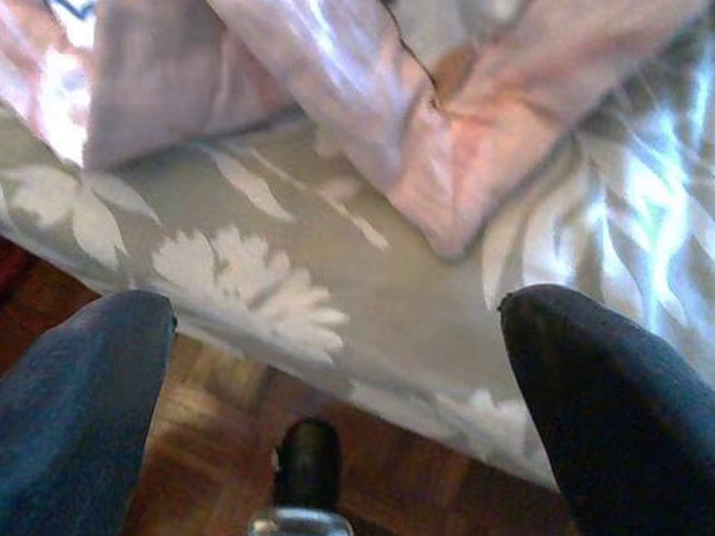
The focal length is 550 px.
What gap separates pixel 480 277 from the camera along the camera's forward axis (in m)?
0.248

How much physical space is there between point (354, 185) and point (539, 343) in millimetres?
166

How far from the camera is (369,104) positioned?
207 millimetres

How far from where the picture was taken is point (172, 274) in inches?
11.14

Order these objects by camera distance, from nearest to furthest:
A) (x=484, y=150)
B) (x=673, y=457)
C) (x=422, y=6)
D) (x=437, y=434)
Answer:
(x=673, y=457)
(x=422, y=6)
(x=484, y=150)
(x=437, y=434)

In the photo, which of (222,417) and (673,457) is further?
(222,417)

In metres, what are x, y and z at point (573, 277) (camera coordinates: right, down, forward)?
(0.095, 0.004, 0.243)

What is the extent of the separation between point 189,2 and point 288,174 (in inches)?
3.46

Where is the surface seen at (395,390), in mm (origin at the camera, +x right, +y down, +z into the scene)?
(19, 66, 288)

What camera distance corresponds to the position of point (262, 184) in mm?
253

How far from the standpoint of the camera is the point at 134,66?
195 mm

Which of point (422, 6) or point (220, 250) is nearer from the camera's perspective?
point (422, 6)

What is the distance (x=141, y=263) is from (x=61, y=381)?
0.239 meters

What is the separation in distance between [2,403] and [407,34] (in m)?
0.180

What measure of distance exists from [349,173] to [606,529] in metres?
0.192

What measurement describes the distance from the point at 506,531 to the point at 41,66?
0.652 meters

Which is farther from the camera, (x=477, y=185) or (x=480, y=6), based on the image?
(x=477, y=185)

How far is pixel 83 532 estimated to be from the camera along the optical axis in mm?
63

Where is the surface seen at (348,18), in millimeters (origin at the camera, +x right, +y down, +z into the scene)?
(-4, -85, 183)

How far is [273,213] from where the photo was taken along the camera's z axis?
258 mm

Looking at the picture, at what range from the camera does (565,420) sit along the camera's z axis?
8.3 cm

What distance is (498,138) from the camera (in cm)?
21.9

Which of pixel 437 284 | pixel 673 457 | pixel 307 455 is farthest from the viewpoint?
pixel 307 455
